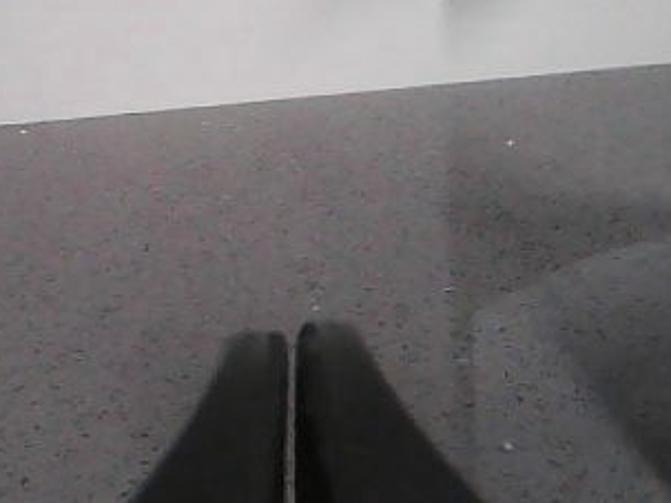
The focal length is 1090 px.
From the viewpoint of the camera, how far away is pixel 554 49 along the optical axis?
0.674 metres

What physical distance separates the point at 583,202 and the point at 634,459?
0.180m

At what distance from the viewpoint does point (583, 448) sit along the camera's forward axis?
328 millimetres

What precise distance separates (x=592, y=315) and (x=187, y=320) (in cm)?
14.3

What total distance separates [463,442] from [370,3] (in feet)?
1.229

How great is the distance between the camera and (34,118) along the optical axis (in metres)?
0.642

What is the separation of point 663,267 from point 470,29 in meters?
0.277

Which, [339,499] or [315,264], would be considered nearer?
[339,499]

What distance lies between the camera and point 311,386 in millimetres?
103

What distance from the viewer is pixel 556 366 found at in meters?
0.367

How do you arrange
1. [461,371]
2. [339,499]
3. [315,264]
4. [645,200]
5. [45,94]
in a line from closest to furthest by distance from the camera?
1. [339,499]
2. [461,371]
3. [315,264]
4. [645,200]
5. [45,94]

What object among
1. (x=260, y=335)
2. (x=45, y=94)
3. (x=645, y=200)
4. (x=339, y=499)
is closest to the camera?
(x=339, y=499)

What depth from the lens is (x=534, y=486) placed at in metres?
0.313

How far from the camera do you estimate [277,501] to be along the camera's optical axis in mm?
91

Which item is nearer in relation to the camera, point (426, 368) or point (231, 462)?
point (231, 462)

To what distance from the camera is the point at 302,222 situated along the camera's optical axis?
18.87 inches

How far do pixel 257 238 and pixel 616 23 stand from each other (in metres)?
0.323

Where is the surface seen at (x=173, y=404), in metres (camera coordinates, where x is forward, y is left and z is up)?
(0.354, 0.051, -0.048)

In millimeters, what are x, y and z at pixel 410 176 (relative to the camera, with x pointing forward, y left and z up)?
(519, -35, 36)

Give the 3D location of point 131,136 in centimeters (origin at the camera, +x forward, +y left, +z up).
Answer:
(58.9, 11.1, 6.2)

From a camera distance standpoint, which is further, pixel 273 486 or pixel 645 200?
pixel 645 200

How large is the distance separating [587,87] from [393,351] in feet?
0.990

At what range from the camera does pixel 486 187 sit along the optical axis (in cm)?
50.4
